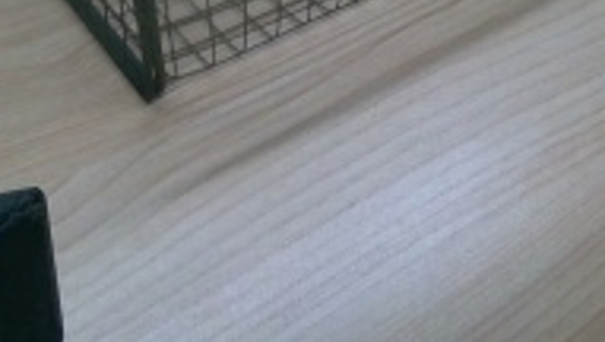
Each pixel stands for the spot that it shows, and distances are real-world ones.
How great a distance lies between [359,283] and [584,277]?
2.50 inches

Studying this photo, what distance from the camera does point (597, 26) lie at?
0.254m

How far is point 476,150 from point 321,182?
0.168 feet

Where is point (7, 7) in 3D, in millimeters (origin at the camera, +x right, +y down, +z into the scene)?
(-105, -58, 248)

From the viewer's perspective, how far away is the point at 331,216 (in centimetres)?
19.8

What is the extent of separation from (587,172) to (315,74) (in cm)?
9.3

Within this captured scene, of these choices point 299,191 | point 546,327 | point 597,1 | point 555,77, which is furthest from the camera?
point 597,1

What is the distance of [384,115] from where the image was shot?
22.3 cm

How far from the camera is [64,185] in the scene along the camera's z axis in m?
0.202

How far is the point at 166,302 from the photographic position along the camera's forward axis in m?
0.181

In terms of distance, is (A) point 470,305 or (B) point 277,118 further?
(B) point 277,118

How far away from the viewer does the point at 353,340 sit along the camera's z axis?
0.176 metres

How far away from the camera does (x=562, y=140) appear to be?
8.62 inches

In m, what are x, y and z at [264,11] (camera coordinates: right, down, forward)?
(-0.014, -0.058, 0.251)

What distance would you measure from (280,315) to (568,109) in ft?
0.400

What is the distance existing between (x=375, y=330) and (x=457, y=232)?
4.0 centimetres

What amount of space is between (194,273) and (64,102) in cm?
7.7

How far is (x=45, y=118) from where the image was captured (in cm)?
21.7

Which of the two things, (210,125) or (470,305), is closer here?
(470,305)

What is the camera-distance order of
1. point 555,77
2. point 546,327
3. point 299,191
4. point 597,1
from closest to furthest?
point 546,327 → point 299,191 → point 555,77 → point 597,1

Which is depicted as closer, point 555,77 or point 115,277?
point 115,277

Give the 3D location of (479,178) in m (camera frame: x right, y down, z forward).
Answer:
(0.054, 0.002, 0.209)

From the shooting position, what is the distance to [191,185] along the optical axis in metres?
0.203
